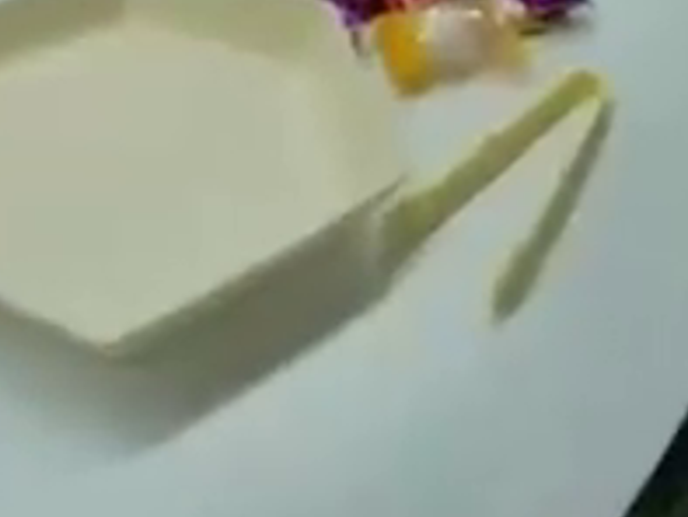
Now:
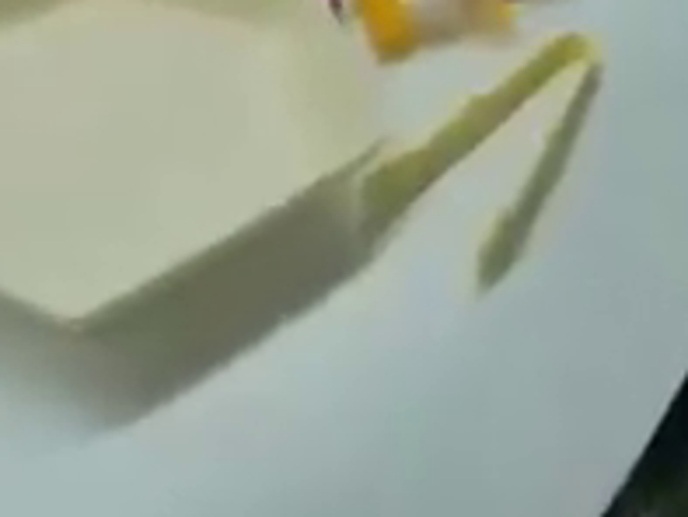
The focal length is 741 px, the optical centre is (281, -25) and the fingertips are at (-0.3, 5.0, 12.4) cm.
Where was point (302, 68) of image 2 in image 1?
[324, 102]
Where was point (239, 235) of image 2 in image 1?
[266, 266]
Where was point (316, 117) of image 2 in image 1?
[337, 151]
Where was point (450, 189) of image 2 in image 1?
[466, 224]
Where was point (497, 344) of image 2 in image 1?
[510, 378]
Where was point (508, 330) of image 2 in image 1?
[521, 365]
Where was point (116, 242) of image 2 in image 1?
[150, 268]
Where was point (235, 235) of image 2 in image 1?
[262, 265]
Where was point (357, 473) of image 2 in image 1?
[374, 498]
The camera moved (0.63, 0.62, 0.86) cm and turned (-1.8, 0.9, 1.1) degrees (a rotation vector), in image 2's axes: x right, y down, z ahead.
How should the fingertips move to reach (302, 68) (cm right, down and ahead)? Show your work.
In image 1: (324, 102)
Lens distortion: too large to triangulate
Estimated depth: about 29.7 cm
Right of the camera = (x - centre x) * depth / focal length = (302 - 281) * 29.7 / 741 = 0.8 cm
Down from the camera = (y - centre y) * depth / focal length = (68 - (-25)) * 29.7 / 741 = 3.7 cm
Offset = (right, down, depth) - fingertips = (0.8, 3.7, 29.7) - (-0.3, 5.0, 12.4) = (1.1, -1.3, 17.3) cm
Between the fingers? no
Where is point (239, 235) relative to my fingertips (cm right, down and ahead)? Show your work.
In image 1: (266, 266)
Lens distortion: too large to triangulate
Estimated depth: about 21.2 cm
Right of the camera: about -1.3 cm
Down from the camera: about 7.8 cm
Offset = (right, down, depth) - fingertips = (-1.3, 7.8, 21.2) - (-0.3, 5.0, 12.4) = (-1.0, 2.8, 8.8) cm
Between the fingers? no
